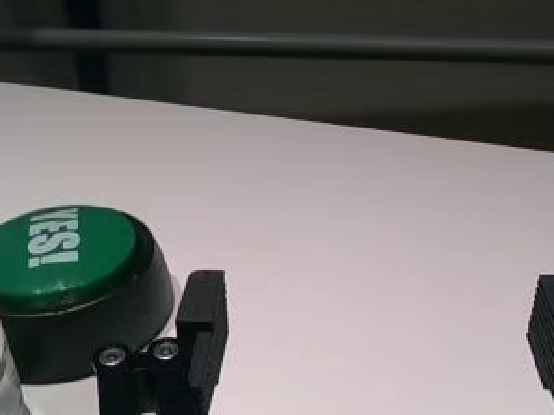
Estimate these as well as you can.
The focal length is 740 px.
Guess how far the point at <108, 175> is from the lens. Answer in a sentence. Its depth is about 44.3 centimeters.
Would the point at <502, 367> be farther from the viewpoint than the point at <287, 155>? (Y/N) N
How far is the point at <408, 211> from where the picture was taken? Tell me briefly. Roughly 39.4 centimeters.
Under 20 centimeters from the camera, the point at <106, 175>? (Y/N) N
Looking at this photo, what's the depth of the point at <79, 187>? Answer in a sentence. It's about 43.3 centimeters away.
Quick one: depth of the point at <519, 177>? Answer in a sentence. It's 41.8 centimeters away.
